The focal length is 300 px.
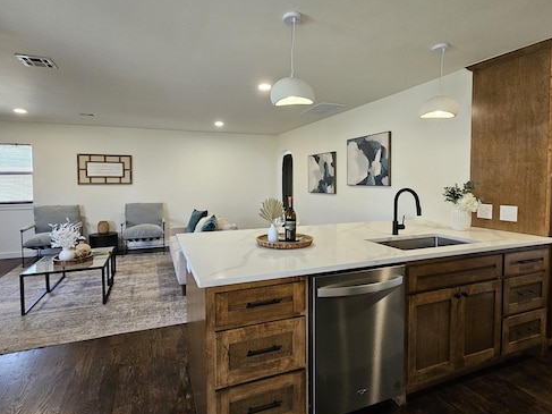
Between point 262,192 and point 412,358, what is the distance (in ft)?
18.2

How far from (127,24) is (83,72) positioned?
1.23 m

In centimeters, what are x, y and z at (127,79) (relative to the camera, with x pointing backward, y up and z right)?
(-307, 134, -157)

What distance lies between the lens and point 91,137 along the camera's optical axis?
5.66 meters

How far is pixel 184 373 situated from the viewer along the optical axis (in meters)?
2.21

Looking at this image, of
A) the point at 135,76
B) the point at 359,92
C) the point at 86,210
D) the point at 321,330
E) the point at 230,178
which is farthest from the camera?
the point at 230,178

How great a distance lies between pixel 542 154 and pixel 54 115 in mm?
6160

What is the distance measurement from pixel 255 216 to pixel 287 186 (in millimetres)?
1030

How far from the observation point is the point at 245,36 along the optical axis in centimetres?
216

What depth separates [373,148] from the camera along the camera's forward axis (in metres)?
4.12

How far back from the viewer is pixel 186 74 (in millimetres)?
2923

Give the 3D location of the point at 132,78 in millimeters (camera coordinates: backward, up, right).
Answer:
(-3040, 1340, -1504)

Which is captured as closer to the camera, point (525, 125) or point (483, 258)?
point (483, 258)

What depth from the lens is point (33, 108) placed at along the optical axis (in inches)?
166

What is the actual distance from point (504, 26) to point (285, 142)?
485 centimetres

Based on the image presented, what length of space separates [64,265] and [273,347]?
2926 millimetres

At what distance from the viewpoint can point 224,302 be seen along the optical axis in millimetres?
1400

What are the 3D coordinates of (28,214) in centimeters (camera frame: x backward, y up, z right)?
(-538, -13, -454)

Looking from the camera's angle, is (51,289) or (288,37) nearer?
(288,37)

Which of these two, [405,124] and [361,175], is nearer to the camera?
[405,124]

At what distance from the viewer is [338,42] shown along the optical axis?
90.3 inches

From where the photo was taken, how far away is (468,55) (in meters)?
2.59

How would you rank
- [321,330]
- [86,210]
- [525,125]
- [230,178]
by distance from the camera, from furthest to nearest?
[230,178] > [86,210] > [525,125] > [321,330]
